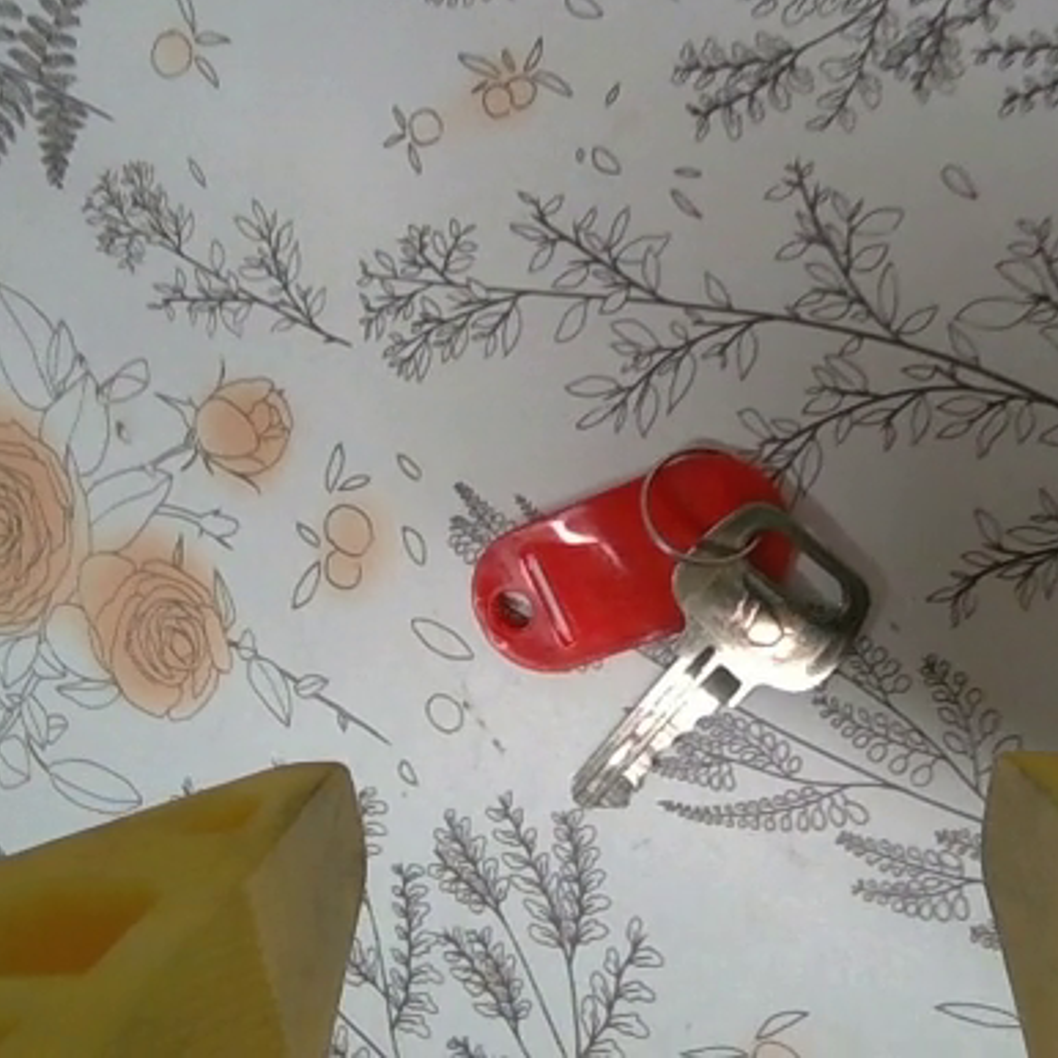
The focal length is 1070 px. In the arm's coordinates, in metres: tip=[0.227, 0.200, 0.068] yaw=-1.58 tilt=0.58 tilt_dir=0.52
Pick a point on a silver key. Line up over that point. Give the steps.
Silver key: pixel (752, 634)
Going straight down, the gripper lands at: (798, 682)
Offset right in the image: about -0.006 m
Offset up in the image: about 0.007 m
Image right, in the arm's axes = (cos(yaw), sin(yaw)) = (cos(-1.58), sin(-1.58)) = (-0.009, -1.000)
Image up, in the arm's axes = (-sin(yaw), cos(yaw)) = (1.000, -0.009)
Move = offset right * image right + offset up * image up = -0.006 * (-0.009, -1.000) + 0.007 * (1.000, -0.009) = (0.007, 0.006) m
Goal = tip + move = (0.227, 0.200) + (0.007, 0.006) = (0.234, 0.206) m
Length of the move = sqrt(0.007^2 + 0.006^2) = 0.009 m
Lined up already (within 0.02 m)? 0.009 < 0.02, so yes
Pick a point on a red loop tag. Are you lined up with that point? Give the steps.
Red loop tag: pixel (571, 590)
Going straight down, the gripper lands at: (798, 682)
Offset right in the image: about -0.032 m
Offset up in the image: about 0.013 m
Image right, in the arm's axes = (cos(yaw), sin(yaw)) = (cos(-1.58), sin(-1.58)) = (-0.009, -1.000)
Image up, in the arm's axes = (-sin(yaw), cos(yaw)) = (1.000, -0.009)
Move = offset right * image right + offset up * image up = -0.032 * (-0.009, -1.000) + 0.013 * (1.000, -0.009) = (0.013, 0.032) m
Goal = tip + move = (0.227, 0.200) + (0.013, 0.032) = (0.240, 0.232) m
Length of the move = sqrt(0.013^2 + 0.032^2) = 0.035 m
Lined up (within 0.02 m)? 0.035 >= 0.02, so no
